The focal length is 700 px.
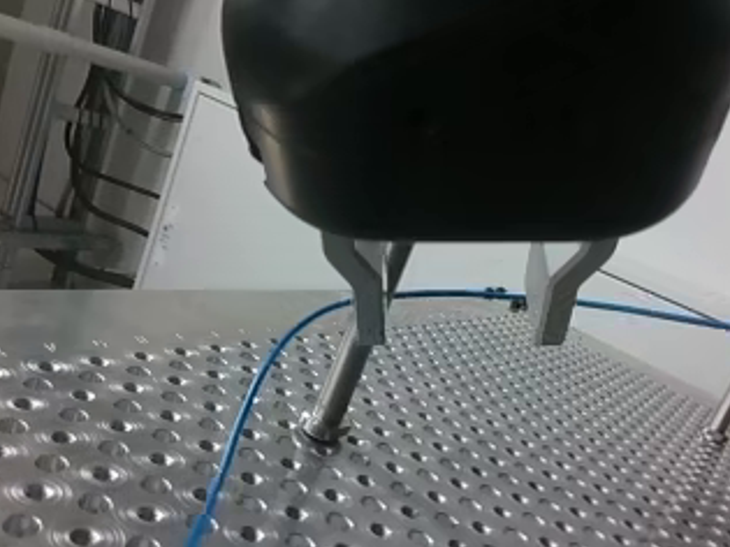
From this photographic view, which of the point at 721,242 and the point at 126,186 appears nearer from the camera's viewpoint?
the point at 721,242

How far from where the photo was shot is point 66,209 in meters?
2.019

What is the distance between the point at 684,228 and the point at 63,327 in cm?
123.1

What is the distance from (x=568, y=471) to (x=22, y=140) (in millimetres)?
1824

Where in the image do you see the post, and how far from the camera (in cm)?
[339,383], 26.3 cm

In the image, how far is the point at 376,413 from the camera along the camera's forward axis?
0.312m

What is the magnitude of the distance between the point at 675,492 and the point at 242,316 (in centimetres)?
24.2

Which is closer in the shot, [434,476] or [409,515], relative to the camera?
[409,515]

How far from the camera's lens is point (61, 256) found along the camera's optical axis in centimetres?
200.6

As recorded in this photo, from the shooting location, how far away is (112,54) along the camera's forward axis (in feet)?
5.826

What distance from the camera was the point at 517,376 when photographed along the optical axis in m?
0.450

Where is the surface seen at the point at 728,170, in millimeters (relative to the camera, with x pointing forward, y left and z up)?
(1241, -654, 186)

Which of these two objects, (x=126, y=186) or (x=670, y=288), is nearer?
(x=670, y=288)

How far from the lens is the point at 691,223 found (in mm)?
1274

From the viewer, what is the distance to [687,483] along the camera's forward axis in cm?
37.2

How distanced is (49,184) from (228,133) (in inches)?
28.17

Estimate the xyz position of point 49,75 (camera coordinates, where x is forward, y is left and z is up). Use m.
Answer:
(1.776, 0.759, 0.478)

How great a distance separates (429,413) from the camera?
0.333m
